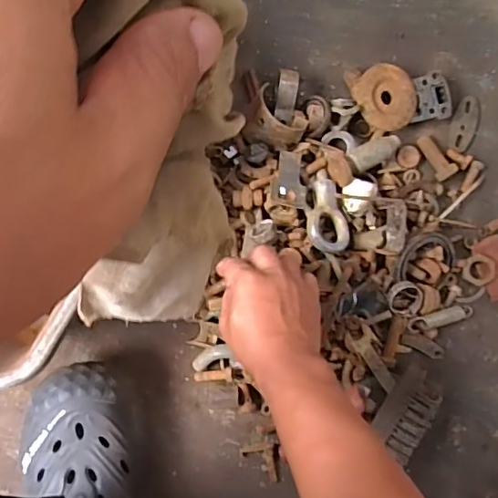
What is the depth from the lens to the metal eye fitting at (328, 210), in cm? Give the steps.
Edges: (317, 172), (343, 251)
Real size across the view ≈ 8.6 cm
Apparent size = √((343 − 317)² + (251 − 172)²) = 83 px
Focal length ≈ 510 px
Distance = focal length × real size ÷ apparent size = 510 × 8.6 ÷ 83 = 52.8 cm
